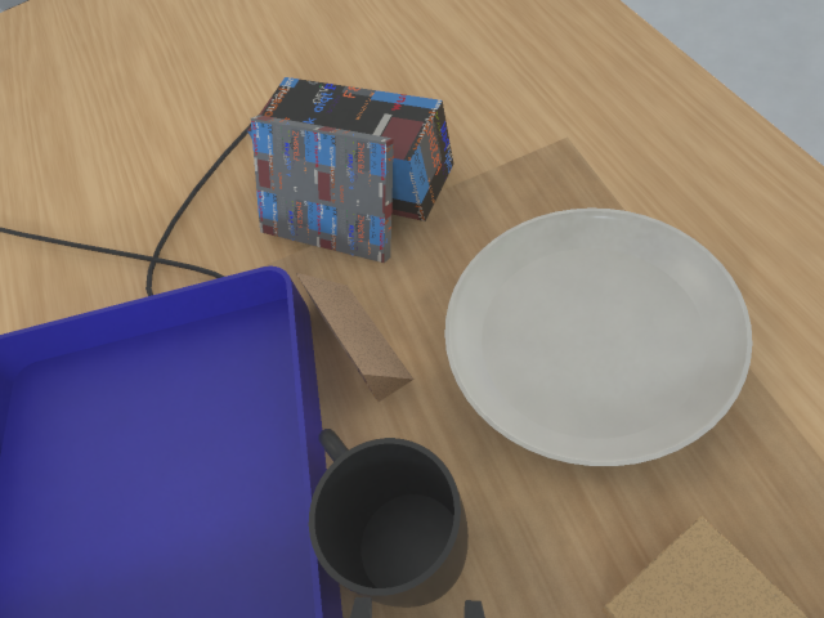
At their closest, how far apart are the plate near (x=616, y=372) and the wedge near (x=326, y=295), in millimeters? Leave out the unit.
32
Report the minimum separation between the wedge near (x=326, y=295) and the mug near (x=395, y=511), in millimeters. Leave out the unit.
39
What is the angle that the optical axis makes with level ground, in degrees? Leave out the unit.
57
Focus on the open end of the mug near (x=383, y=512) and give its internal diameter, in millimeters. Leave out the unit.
68
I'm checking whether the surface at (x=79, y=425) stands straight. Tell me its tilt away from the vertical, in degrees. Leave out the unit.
90
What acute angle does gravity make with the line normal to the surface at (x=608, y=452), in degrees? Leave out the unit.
36
